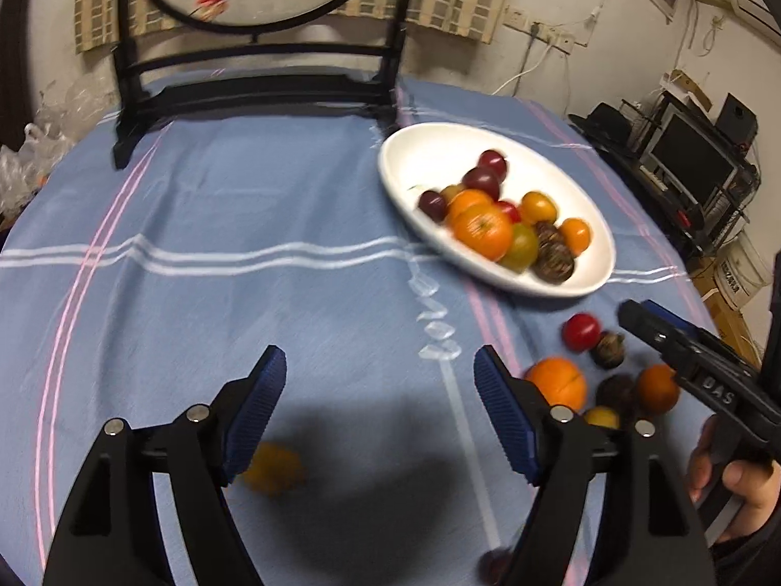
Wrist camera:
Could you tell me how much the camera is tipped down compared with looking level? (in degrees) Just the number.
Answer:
53
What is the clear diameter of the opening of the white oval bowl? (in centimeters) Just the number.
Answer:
25
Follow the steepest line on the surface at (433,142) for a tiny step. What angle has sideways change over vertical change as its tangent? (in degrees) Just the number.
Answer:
54
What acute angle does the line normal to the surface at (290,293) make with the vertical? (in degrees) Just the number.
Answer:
0
